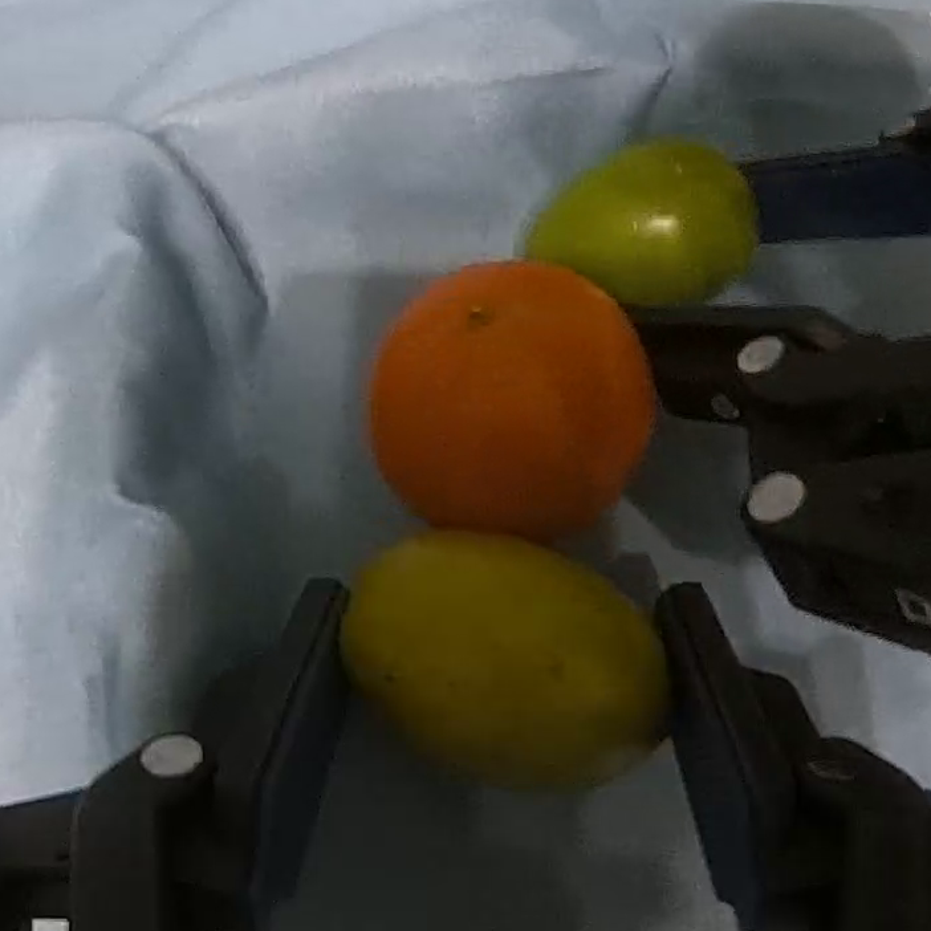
How long is the yellow-green fruit at (500, 654) in actual size? Tell me briefly.
around 4 cm
Which sits further from the lens, the green fruit at (662, 223) or the orange fruit at (515, 402)? Tell me briefly.
The green fruit lies farther out.
the depth at the yellow-green fruit at (500, 654)? Tell me briefly.
9 cm or so.
What's the straight distance from the yellow-green fruit at (500, 654) over to the orange fruit at (515, 402)? Tell me briefly.
About 4 cm, straight-line.
